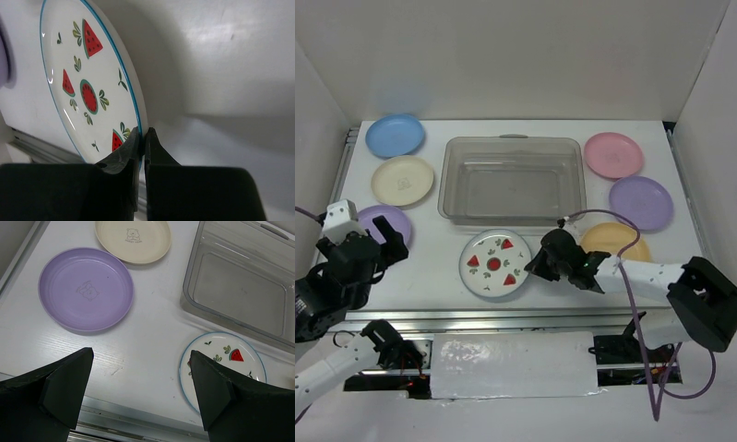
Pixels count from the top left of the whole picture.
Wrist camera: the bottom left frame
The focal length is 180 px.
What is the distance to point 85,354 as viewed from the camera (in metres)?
0.134

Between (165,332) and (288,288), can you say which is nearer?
(165,332)

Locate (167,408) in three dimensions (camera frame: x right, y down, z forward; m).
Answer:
(0.042, 0.164, 0.391)

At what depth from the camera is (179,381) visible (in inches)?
16.19

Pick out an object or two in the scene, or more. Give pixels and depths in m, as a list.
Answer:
- purple plate (86,289): 0.409 m

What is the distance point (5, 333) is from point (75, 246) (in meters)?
0.246

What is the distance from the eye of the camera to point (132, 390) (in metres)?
0.383

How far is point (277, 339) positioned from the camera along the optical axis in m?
0.400

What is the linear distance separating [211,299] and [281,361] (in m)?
0.258

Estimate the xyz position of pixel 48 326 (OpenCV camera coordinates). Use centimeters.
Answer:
(-20.5, -1.4, 37.4)

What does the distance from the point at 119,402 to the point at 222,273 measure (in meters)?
0.443

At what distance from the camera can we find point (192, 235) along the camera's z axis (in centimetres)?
52.6

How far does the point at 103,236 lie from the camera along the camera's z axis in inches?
17.69

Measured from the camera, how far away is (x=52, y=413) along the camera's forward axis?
0.089m

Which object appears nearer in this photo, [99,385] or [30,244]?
[99,385]

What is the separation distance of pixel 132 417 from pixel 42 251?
0.417 metres

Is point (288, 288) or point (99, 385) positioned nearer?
point (99, 385)

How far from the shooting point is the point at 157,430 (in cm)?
37.9
